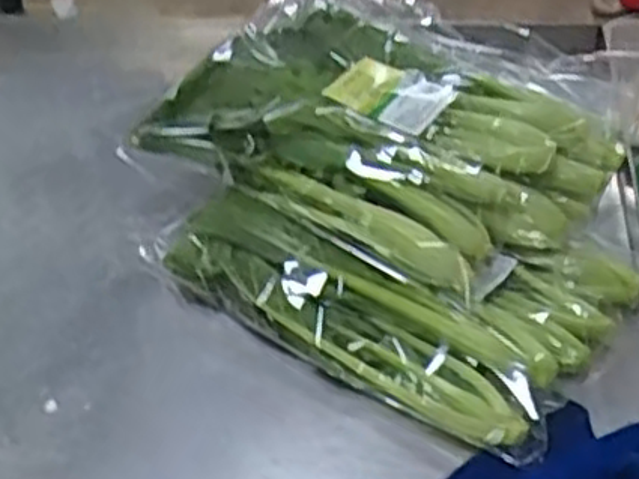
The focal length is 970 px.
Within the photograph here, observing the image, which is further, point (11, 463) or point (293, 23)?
point (293, 23)

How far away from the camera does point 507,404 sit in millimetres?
631

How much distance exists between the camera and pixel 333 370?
27.02 inches

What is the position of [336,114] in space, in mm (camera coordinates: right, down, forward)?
(13, -98, 766)

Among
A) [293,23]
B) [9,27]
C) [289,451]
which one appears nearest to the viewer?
[289,451]

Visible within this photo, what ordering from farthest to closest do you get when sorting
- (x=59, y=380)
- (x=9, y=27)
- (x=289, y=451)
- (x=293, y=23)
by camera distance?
(x=9, y=27), (x=293, y=23), (x=59, y=380), (x=289, y=451)

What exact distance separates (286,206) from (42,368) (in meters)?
0.22

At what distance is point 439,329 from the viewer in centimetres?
68.2

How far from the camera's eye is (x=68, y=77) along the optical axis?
1059 millimetres

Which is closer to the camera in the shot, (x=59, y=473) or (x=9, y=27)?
(x=59, y=473)

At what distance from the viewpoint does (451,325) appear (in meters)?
0.68

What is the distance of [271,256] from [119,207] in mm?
182

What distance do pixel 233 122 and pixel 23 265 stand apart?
212mm

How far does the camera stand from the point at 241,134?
791mm

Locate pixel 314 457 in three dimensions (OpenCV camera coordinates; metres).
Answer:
(-0.003, 0.144, 0.643)

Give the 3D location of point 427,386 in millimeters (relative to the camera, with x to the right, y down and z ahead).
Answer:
(73, 99, 651)

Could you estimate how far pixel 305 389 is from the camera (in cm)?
69.0

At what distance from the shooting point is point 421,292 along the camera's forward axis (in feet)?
2.29

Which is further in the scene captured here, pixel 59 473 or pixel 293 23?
pixel 293 23

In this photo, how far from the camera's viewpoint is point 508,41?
0.85 metres

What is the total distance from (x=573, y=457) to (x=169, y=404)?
0.912ft

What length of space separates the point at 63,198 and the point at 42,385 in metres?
0.22

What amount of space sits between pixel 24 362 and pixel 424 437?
305 millimetres
